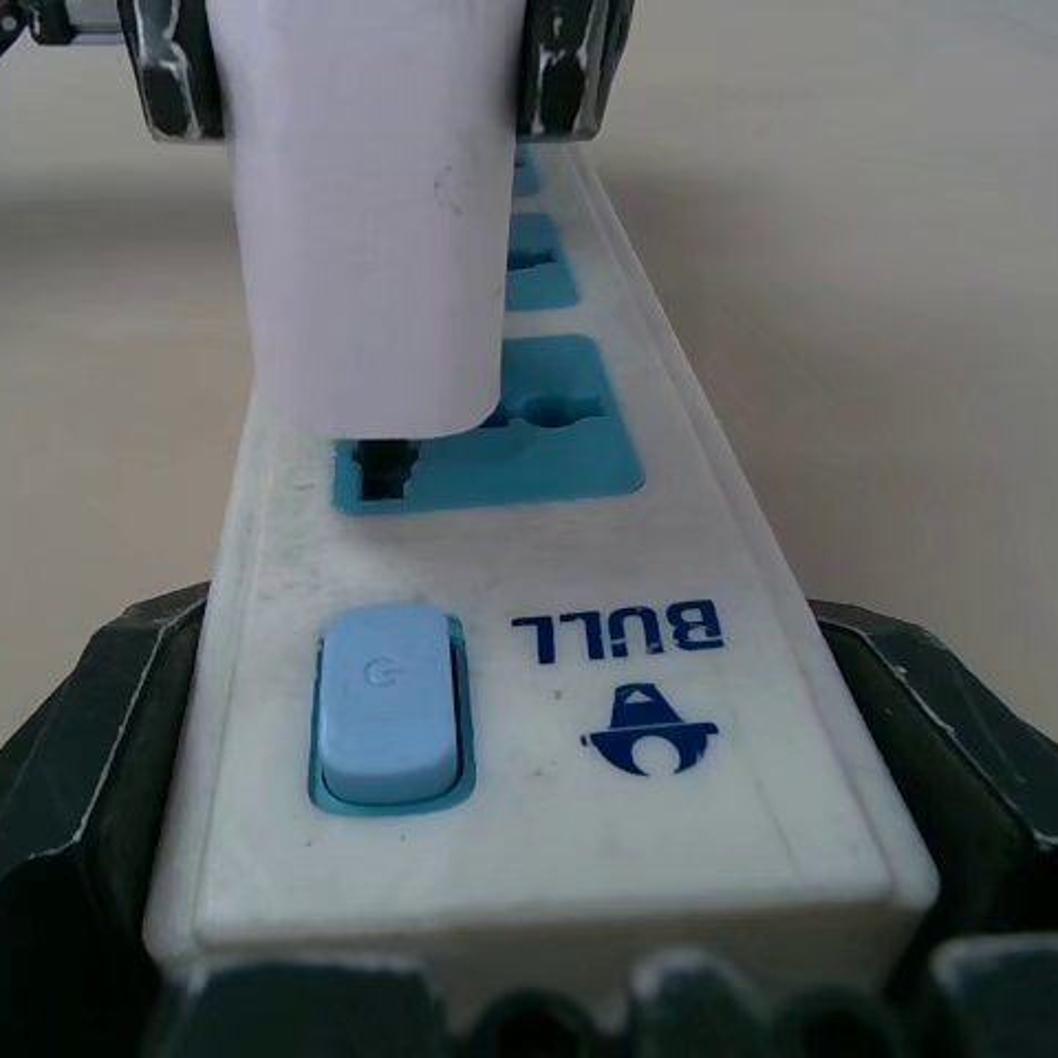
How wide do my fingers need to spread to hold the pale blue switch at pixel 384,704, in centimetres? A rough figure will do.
approximately 1 cm

